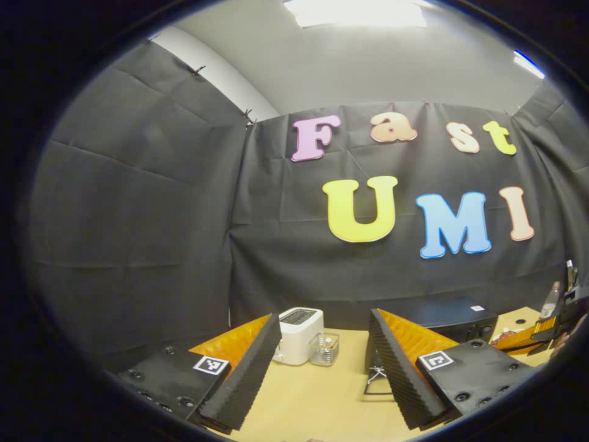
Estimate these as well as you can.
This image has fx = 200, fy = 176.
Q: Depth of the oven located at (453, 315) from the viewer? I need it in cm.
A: Around 33.3 cm.
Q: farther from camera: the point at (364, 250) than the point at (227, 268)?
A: No.
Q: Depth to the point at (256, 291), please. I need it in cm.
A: Around 95.0 cm.
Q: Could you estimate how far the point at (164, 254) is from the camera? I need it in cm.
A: Around 66.5 cm.
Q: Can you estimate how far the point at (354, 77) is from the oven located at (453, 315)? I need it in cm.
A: Around 267.3 cm.
